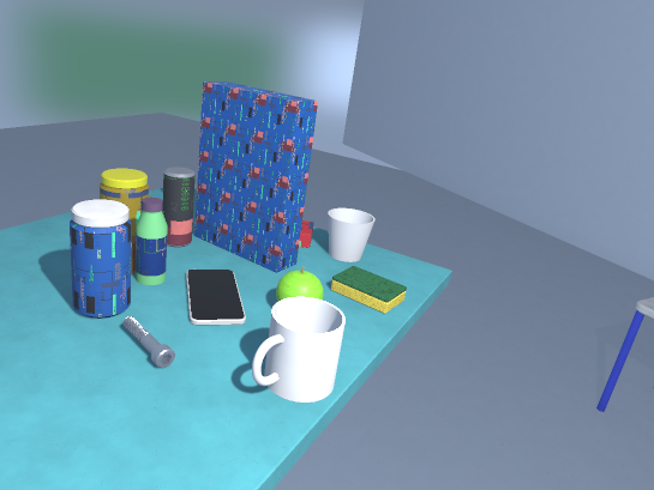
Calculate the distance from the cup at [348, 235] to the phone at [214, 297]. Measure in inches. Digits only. 11.3
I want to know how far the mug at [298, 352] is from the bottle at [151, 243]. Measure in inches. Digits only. 12.5
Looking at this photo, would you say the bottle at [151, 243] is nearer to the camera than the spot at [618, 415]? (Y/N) Y
